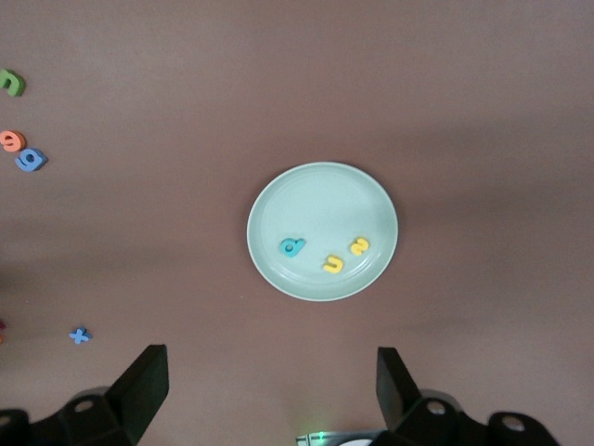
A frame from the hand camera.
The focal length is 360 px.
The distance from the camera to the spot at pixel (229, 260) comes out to 51.7 centimetres.
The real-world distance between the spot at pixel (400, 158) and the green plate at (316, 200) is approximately 12.0 centimetres.
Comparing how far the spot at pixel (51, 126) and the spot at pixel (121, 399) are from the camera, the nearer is the spot at pixel (121, 399).
